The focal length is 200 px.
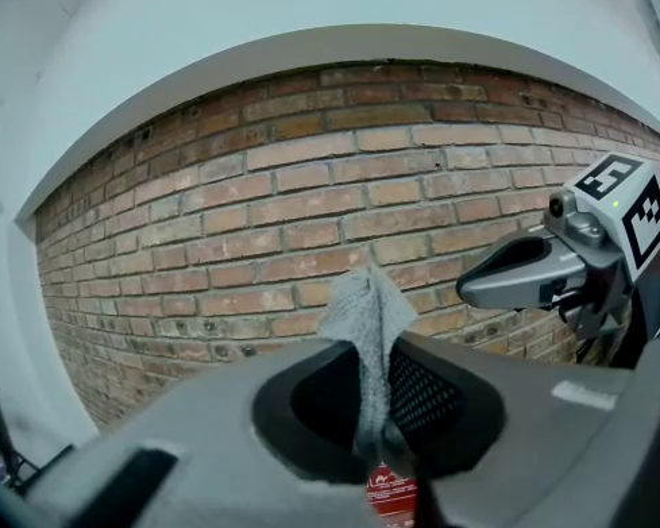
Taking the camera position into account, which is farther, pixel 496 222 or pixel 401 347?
pixel 496 222

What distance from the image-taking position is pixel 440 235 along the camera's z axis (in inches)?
15.12

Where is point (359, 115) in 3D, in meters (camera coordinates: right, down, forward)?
(0.055, -0.316, 0.362)

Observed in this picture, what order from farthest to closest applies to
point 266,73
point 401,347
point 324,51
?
point 266,73
point 324,51
point 401,347

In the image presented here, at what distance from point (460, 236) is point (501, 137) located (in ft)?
0.94

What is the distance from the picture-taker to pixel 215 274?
45.0cm

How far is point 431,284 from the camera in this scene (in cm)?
40.3

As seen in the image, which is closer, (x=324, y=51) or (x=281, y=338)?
(x=324, y=51)

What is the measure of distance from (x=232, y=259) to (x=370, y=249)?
300mm

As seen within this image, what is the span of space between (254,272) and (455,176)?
1.590 ft

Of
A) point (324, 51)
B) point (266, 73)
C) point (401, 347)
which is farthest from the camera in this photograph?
point (266, 73)

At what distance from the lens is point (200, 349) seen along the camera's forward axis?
487 mm

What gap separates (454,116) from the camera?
336 mm

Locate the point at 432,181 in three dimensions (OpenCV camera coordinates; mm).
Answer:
(214, -171, 369)

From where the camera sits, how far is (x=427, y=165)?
364mm

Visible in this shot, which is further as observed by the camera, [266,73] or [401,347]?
[266,73]

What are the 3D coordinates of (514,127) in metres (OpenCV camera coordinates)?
(0.465, -0.339, 0.316)

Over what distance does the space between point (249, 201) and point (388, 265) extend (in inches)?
12.77

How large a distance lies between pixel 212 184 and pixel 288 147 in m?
0.19

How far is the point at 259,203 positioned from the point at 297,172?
0.339ft

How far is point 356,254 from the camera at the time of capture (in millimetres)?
409

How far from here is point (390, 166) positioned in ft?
1.23

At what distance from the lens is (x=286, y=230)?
0.42 meters
